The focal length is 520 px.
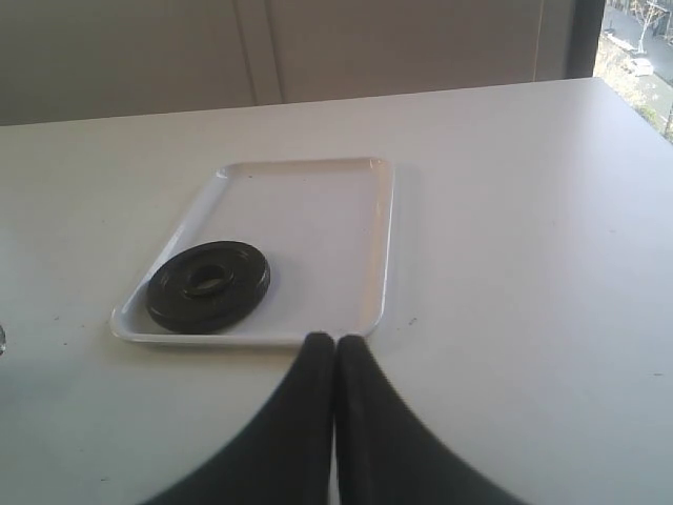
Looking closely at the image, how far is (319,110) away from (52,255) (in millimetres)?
359

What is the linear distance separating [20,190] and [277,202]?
12.77 inches

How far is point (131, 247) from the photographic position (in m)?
0.474

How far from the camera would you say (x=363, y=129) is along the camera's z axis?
613 millimetres

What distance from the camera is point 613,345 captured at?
12.28 inches

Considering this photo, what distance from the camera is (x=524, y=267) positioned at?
379 mm

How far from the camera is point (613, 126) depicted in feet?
1.747

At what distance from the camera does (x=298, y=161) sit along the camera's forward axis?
556mm

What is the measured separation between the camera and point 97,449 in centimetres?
30.4

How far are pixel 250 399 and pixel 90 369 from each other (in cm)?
12.1

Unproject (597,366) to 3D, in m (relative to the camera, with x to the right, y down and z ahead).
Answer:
(0.151, 0.080, 0.302)

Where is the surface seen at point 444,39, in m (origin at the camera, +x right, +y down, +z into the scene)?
(0.157, -0.271, 0.752)

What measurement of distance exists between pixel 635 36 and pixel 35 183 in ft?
6.026

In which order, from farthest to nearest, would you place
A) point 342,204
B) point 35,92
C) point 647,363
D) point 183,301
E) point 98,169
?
point 35,92, point 98,169, point 342,204, point 183,301, point 647,363

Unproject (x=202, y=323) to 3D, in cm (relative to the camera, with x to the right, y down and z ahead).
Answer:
(-9.5, 6.9, 37.1)

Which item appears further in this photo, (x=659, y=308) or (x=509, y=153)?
(x=509, y=153)

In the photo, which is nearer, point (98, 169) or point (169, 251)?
point (169, 251)

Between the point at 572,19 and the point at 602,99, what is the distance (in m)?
0.237

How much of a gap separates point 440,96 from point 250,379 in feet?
1.524

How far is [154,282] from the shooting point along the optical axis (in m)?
0.408

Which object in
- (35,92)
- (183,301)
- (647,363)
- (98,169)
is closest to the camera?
(647,363)

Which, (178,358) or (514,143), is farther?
(514,143)

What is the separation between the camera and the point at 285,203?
1.644 feet
